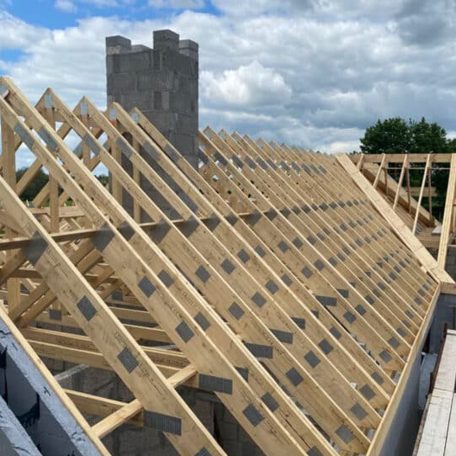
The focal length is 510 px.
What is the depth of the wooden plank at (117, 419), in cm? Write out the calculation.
Edges: (92, 432), (142, 406)
True size: about 36.8 cm
Apparent size = sqrt((142 - 92)^2 + (432 - 406)^2) = 56 px
Depth = focal length * true size / apparent size = 510 * 36.8 / 56 = 335.1 cm
